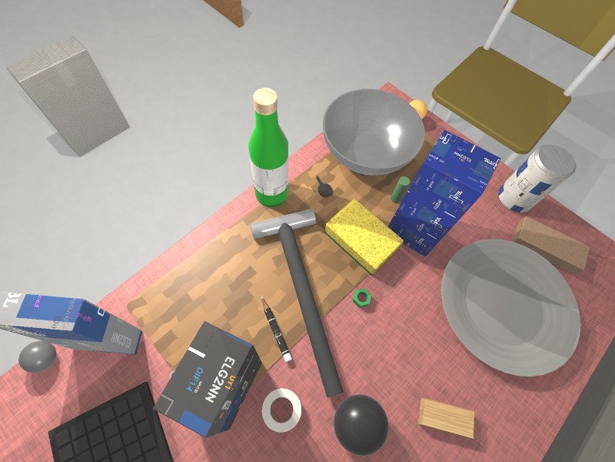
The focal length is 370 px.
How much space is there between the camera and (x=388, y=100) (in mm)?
713

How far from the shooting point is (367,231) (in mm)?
610

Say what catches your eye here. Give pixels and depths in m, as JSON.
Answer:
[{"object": "bowl", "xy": [373, 131], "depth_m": 0.741}, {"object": "key", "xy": [324, 189], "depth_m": 0.678}, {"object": "bottle", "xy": [268, 152], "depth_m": 0.526}, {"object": "can", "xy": [536, 178], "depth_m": 0.597}]

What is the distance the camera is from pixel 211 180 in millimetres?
1765

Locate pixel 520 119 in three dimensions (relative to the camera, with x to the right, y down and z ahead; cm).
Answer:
(82.4, -43.1, 141.8)

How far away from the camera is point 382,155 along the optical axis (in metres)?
0.719

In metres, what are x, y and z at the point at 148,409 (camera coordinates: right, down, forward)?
(-0.216, 0.242, 0.498)

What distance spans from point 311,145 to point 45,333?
1.711ft

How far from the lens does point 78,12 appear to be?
2.243 metres

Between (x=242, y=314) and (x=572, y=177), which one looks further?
(x=572, y=177)

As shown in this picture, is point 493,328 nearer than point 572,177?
Yes

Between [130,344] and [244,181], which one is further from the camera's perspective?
[244,181]

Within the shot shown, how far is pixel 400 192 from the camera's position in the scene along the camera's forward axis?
2.114ft

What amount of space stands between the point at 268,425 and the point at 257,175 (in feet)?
1.183

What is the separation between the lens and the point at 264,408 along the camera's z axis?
50.1 cm

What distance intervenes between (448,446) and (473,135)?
71.52 inches

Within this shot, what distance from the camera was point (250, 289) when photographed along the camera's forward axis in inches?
23.25

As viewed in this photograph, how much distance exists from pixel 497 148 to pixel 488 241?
155.5 centimetres
